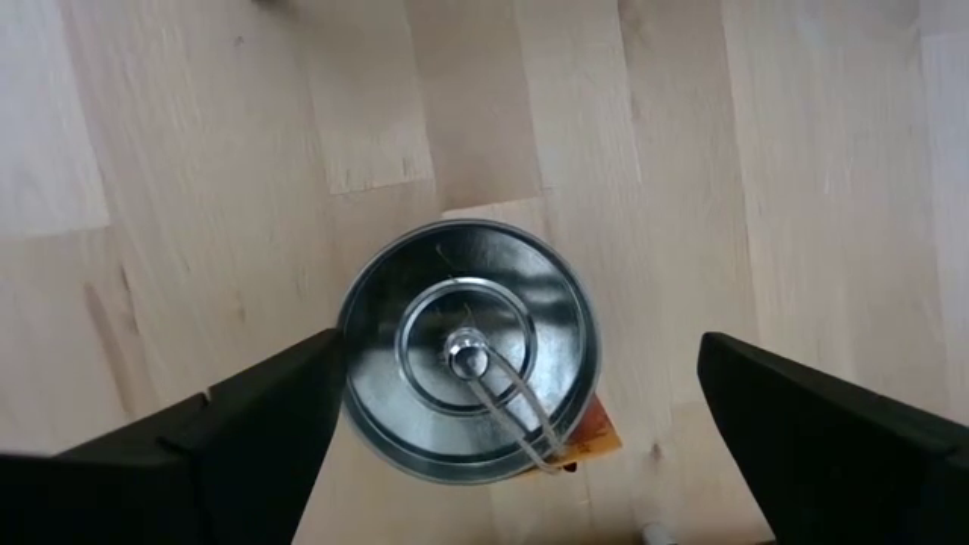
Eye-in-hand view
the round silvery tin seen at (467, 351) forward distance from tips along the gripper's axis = 0.02 meters
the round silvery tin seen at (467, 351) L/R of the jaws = left
